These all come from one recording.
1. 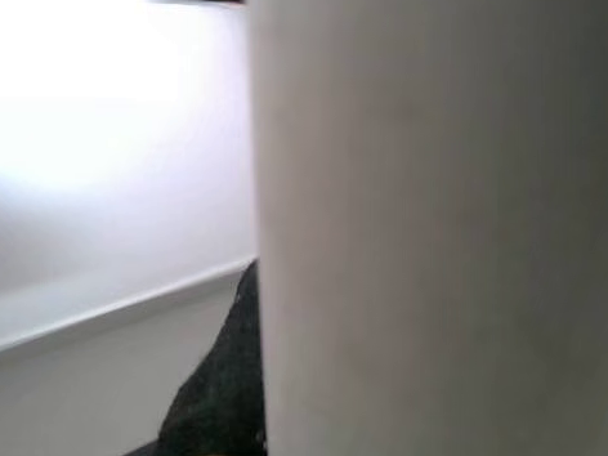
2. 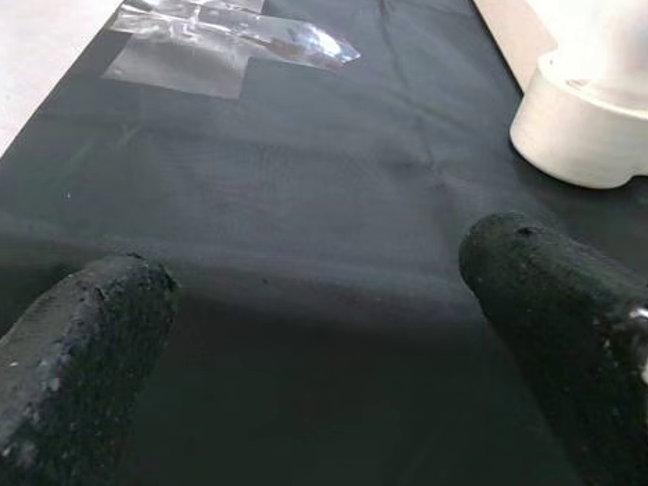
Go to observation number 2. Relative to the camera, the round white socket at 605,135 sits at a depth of 22 cm.
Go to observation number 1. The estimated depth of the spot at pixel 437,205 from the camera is 4 cm.
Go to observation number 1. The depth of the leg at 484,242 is 4 cm.
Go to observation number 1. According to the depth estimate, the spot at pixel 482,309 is 5 cm from the camera.
